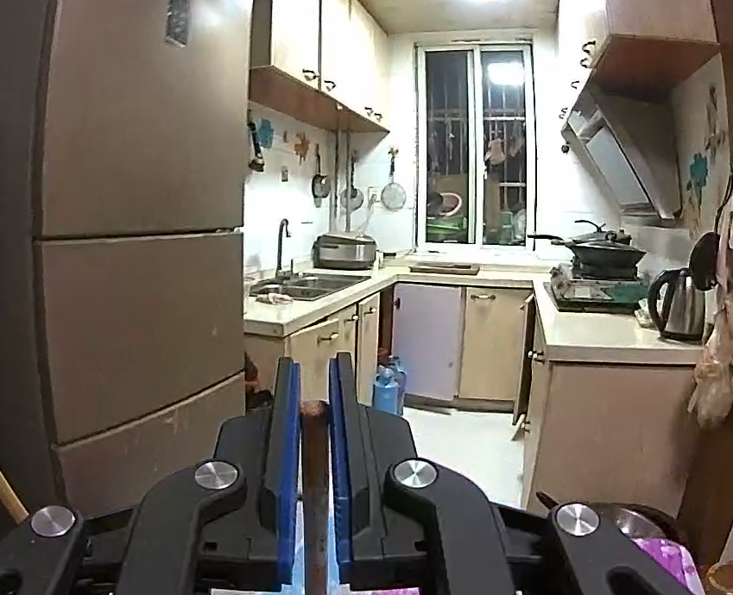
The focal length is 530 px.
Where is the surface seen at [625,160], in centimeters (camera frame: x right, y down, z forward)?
(109.3, -53.2, 198.2)

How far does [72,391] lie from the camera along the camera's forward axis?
0.776m

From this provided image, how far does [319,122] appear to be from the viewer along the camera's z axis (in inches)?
116.16

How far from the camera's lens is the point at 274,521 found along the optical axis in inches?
3.07

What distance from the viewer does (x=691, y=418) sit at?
132.6 centimetres

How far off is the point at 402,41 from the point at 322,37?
1.316 meters

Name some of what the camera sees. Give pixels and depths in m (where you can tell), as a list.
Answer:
- darker chopstick (315, 575)
- tall fridge (132, 196): 0.859 m

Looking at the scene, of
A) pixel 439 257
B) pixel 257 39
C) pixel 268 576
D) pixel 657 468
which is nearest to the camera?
pixel 268 576

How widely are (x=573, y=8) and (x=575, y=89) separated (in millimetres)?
365

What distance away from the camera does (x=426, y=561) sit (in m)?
0.074

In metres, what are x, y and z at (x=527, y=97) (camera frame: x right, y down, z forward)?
(1.071, -1.266, 3.177)

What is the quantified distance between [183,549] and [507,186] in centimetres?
348.5

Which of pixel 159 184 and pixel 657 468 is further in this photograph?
pixel 657 468

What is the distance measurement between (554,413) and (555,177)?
209.6 centimetres

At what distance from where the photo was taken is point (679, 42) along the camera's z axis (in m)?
1.214

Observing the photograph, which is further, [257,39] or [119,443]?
[257,39]

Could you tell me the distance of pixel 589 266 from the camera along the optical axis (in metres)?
1.965

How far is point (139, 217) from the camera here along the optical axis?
2.903 feet
